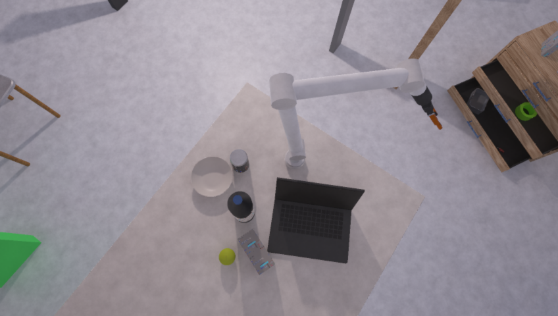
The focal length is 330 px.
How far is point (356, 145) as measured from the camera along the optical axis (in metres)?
2.322

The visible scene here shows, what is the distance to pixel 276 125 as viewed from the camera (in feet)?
4.990

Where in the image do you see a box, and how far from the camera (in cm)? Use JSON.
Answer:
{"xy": [256, 251], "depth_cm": 126.3}

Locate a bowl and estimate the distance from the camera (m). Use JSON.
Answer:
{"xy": [211, 176], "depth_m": 1.439}

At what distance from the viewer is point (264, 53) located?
252.7 centimetres

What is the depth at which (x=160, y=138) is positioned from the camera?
7.564 feet

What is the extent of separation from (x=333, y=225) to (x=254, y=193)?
36.3 centimetres

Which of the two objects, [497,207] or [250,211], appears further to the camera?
[497,207]

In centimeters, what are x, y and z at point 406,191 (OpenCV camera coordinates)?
(55.5, 14.8, 144.2)

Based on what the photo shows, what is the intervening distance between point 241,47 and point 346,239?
1766 mm

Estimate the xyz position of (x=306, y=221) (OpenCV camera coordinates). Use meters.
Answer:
(0.114, 0.265, 1.382)

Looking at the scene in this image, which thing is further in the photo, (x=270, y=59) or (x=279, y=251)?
(x=270, y=59)

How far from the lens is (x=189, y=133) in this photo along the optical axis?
2.320 m

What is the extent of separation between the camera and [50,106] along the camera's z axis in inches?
92.82

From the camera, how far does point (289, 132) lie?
1.084 meters

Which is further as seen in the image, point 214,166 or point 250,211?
point 214,166

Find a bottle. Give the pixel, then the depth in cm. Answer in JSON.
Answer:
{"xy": [241, 207], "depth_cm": 113.3}

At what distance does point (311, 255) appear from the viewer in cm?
134.3

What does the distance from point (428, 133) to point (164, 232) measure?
6.203 ft

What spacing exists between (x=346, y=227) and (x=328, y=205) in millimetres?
118

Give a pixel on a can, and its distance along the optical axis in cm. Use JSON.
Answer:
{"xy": [239, 160], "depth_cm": 135.2}
